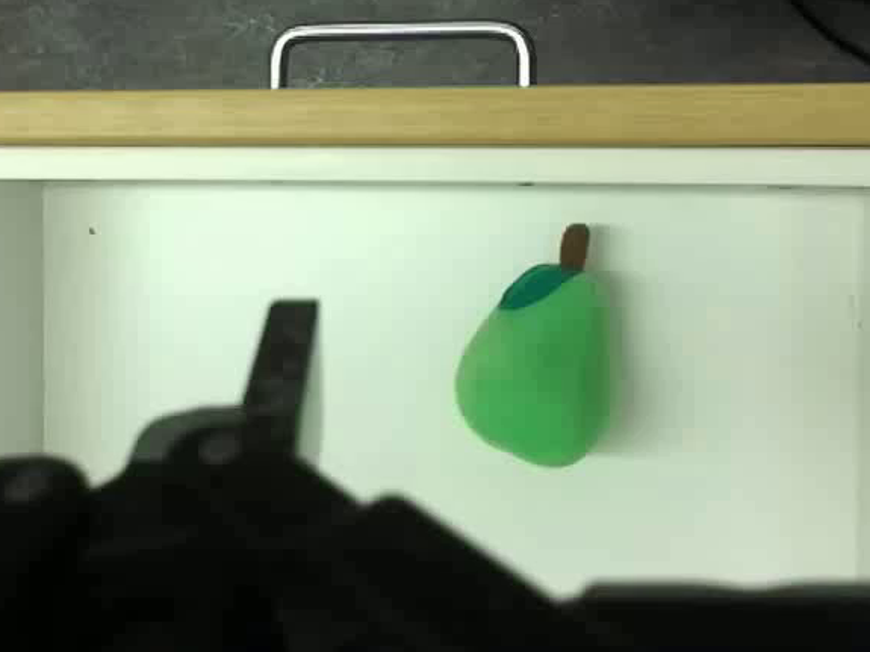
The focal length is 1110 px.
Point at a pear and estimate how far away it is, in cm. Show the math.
Position in the image: (540, 372)
Opposite edges: (533, 267), (533, 463)
Size in pixels = 463 - 267 = 196 px
Actual size: about 7.4 cm
Distance = focal length * actual size / size in pixels = 1110 * 7.4 / 196 = 41.9 cm
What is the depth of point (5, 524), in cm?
10.2
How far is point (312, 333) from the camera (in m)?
0.145
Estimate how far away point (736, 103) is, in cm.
35.0
